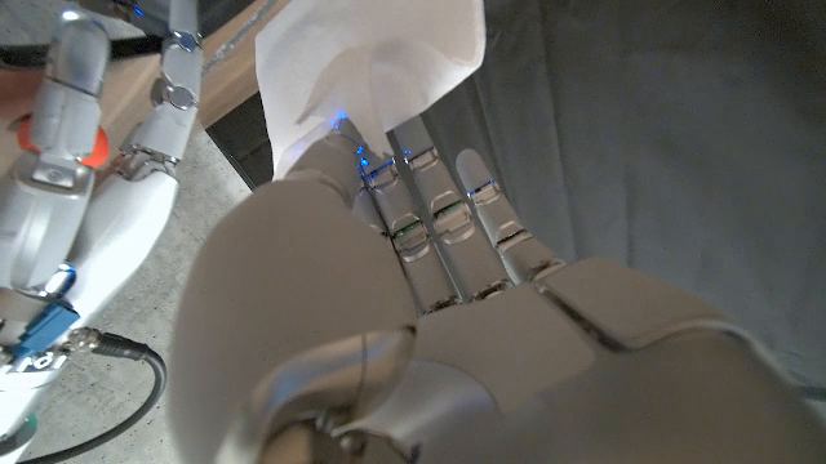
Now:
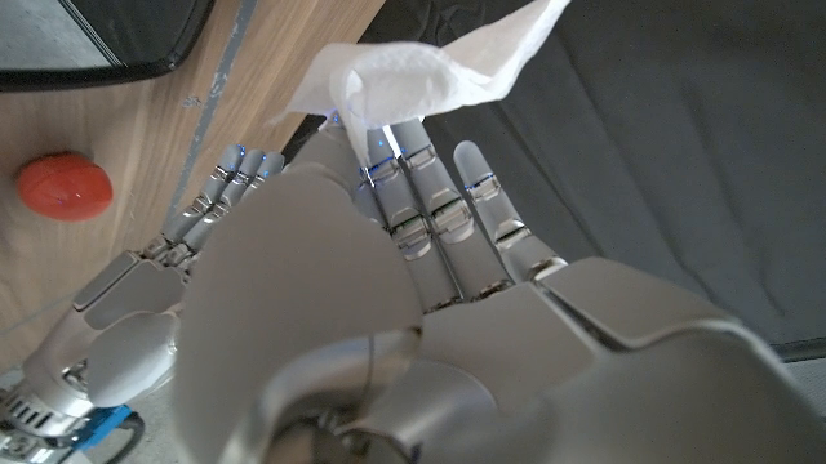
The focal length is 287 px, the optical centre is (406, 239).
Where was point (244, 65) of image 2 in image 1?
[254, 38]
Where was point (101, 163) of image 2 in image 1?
hidden
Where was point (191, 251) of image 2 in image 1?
hidden
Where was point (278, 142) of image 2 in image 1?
hidden
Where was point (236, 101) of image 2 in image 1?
[237, 60]
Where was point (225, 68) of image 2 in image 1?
[235, 43]
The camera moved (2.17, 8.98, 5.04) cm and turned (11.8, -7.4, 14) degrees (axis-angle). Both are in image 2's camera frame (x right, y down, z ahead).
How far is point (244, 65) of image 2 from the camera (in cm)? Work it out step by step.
Same point in image 1: (254, 38)
Lens distortion: small, but non-square pixels can throw off triangulation
Depth ≈ 33.1 cm
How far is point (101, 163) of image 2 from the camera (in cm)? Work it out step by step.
Same point in image 1: hidden, so can't triangulate
Depth ≈ 28.8 cm
